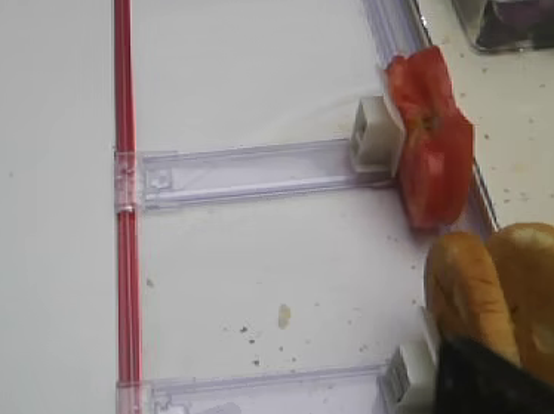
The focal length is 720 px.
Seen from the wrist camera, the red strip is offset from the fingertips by four centimetres left.
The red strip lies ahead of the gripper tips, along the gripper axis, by twenty-two centimetres.
